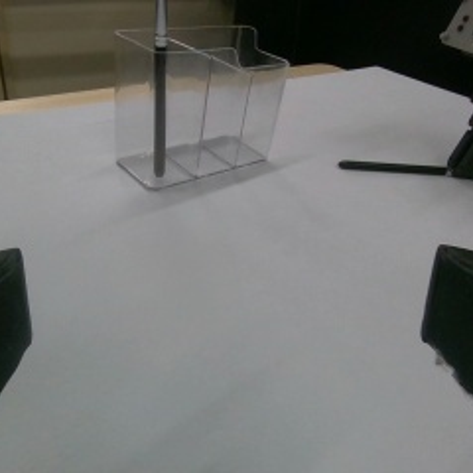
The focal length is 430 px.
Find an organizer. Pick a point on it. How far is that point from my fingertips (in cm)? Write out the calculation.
Where the fingertips would meet: pixel (220, 264), depth ≈ 11.4 cm
Organizer: pixel (225, 75), depth ≈ 30.1 cm
Forward = object depth - fingertip depth = 30.1 - 11.4 = 18.7 cm
Right of the fingertips ≈ 2.0 cm
Down from the fingertips ≈ -12.1 cm
Straight-line distance = √(forward² + right² + down²) = √(18.7² + 2.0² + (-12.1)²) = 22.4 cm
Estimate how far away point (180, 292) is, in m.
0.24
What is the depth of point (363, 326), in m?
0.23
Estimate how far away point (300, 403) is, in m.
0.19
